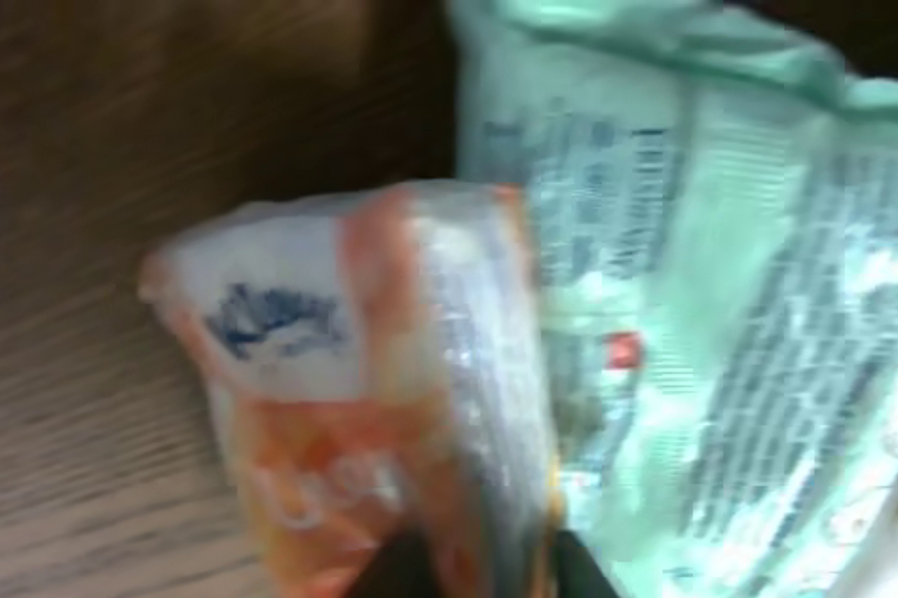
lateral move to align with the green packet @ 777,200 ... right: 42 mm
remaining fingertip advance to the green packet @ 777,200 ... 13 mm
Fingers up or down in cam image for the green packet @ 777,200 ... up
